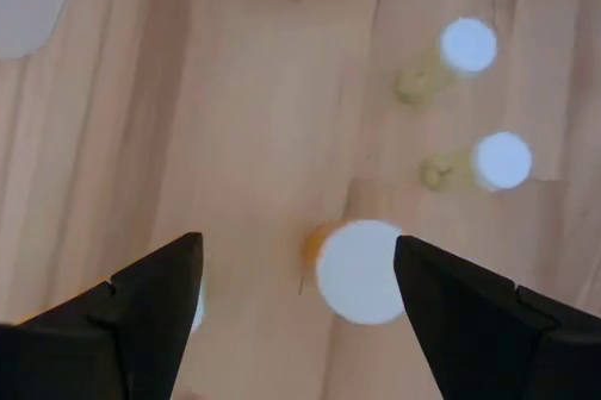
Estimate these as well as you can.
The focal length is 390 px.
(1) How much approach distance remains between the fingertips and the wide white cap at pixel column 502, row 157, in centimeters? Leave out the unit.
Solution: 7.8
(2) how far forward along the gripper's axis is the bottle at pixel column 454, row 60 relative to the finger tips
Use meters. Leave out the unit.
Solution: 0.095
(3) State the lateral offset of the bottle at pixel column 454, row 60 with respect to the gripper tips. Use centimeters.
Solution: right 7.6
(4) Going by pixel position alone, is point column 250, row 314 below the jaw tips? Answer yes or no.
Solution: yes
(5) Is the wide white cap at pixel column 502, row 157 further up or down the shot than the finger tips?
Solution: up
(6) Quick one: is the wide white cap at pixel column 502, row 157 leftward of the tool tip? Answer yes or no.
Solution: no
